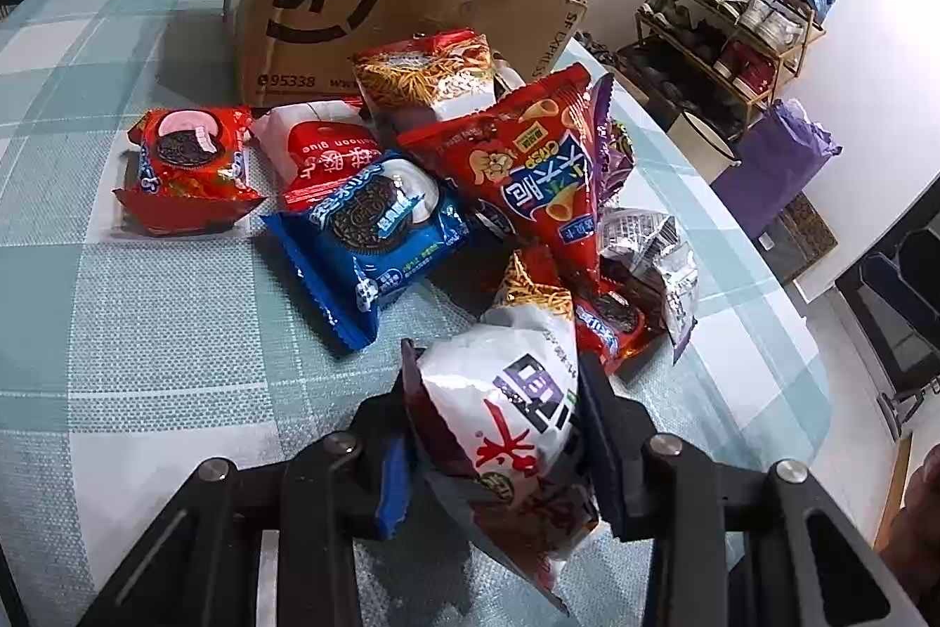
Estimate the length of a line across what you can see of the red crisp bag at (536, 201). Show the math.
Actual span ≈ 7.4 cm
Opposite edges: (495, 105), (570, 278)
Span in pixels = √((570 − 495)² + (278 − 105)²) = 189 px
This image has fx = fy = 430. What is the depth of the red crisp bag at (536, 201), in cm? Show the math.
Depth = focal length × actual span ÷ span in pixels = 430 × 7.4 ÷ 189 = 16.8 cm
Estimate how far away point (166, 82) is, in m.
0.176
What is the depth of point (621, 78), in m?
1.556
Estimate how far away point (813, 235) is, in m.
1.293
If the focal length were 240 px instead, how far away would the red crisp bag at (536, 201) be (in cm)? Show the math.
Depth = focal length × actual span ÷ span in pixels = 240 × 7.4 ÷ 189 = 9.4 cm
